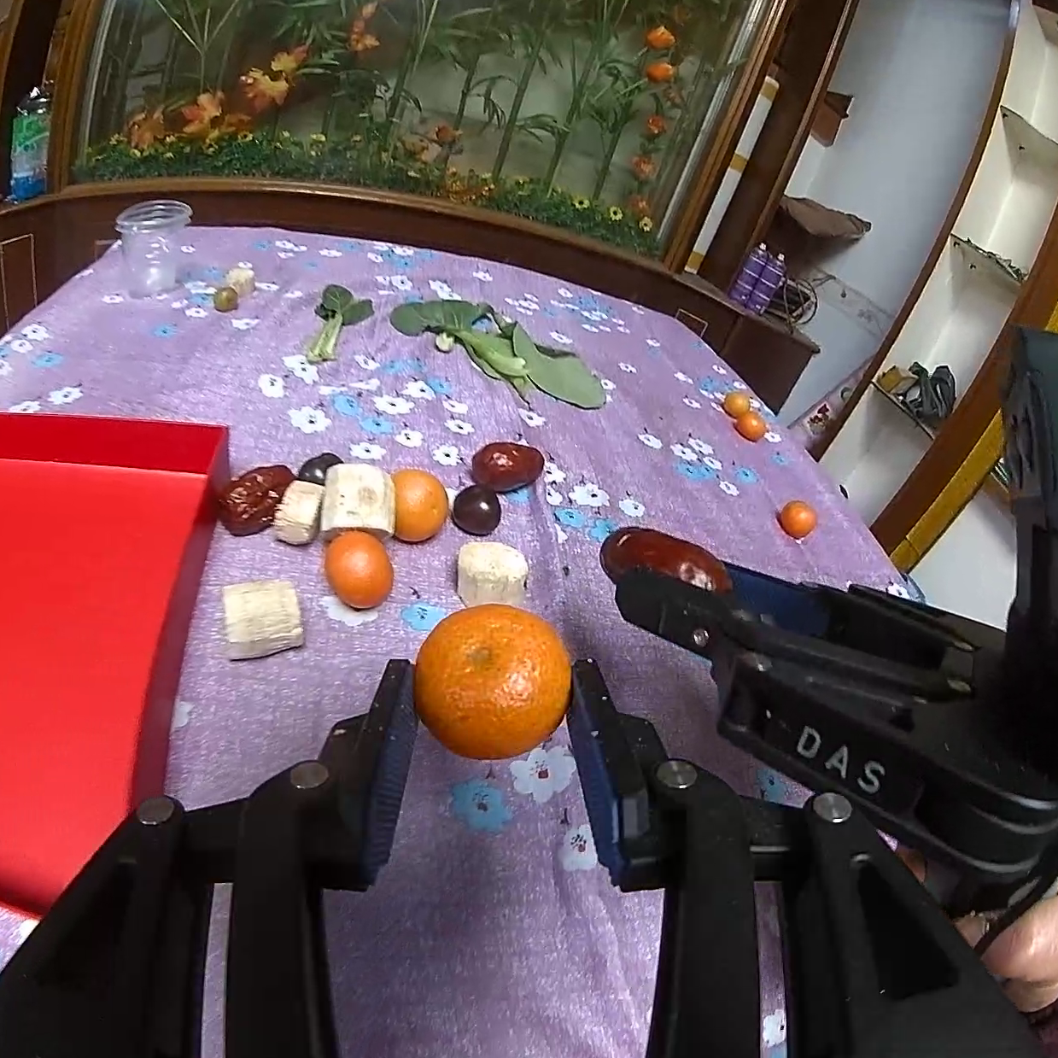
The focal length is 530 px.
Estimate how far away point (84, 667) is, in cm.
16.0
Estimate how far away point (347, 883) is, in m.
0.06
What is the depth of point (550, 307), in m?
0.64
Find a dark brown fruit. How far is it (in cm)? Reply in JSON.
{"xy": [506, 465], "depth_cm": 30.2}
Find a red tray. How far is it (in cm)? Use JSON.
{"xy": [51, 619], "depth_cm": 16.6}
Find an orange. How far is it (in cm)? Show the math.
Pixel: (493, 669)
Endpoints: (413, 681), (569, 681)
Apparent size = 569 - 413 = 156 px
Real size ≈ 3.4 cm
Distance = focal length × real size / apparent size = 530 × 3.4 / 156 = 11.6 cm
